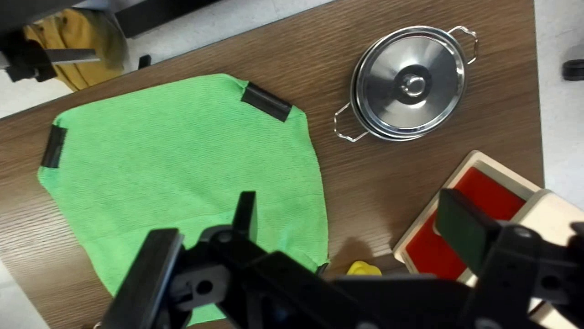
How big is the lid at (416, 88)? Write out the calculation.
True size ≈ 9.7 cm
Edges: (377, 42), (443, 120)
Apparent size = sqrt((443 - 377)^2 + (120 - 42)^2) = 102 px
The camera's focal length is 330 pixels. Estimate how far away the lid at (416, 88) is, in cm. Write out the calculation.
Distance = focal length * true size / apparent size = 330 * 9.7 / 102 = 31.4 cm
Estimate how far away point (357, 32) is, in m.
0.318
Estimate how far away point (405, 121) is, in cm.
32.2
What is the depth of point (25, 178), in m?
0.367
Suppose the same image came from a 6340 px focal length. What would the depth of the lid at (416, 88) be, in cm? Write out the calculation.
Distance = focal length * true size / apparent size = 6340 * 9.7 / 102 = 602.9 cm
